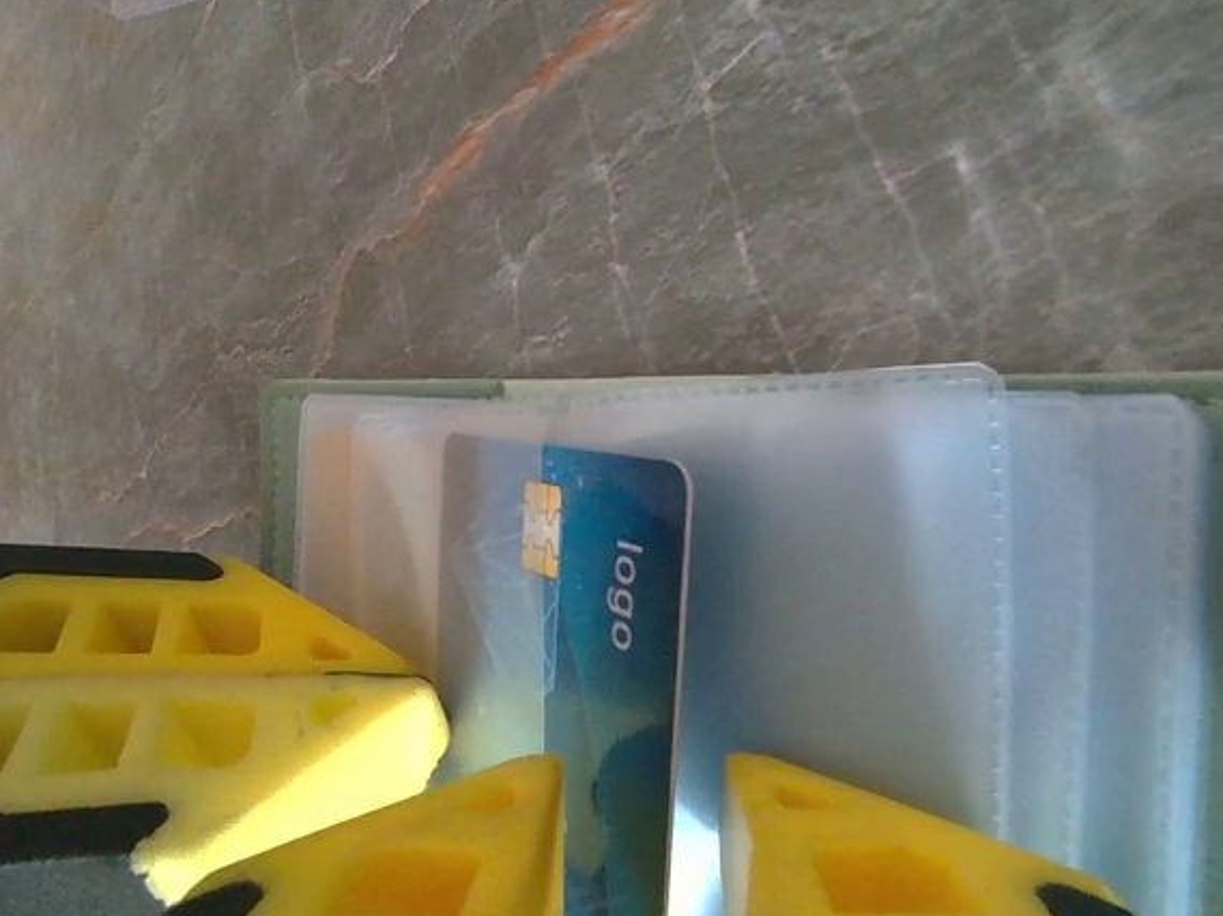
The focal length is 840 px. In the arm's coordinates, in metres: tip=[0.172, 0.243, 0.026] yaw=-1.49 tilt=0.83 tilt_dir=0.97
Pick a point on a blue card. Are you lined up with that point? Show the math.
Blue card: pixel (562, 540)
Going straight down, the gripper lands at: (648, 795)
Offset right in the picture ~ -0.011 m
Offset up in the picture ~ 0.028 m
Picture right, in the arm's axes = (cos(yaw), sin(yaw)) = (cos(-1.49), sin(-1.49)) = (0.081, -0.997)
Picture up, in the arm's axes = (-sin(yaw), cos(yaw)) = (0.997, 0.081)
Move = offset right * picture right + offset up * picture up = -0.011 * (0.081, -0.997) + 0.028 * (0.997, 0.081) = (0.027, 0.013) m
Target = tip + move = (0.172, 0.243) + (0.027, 0.013) = (0.199, 0.256) m
Distance to move = sqrt(0.027**2 + 0.013**2) = 0.030 m
Lined up (within 0.02 m)? 0.030 >= 0.02, so no
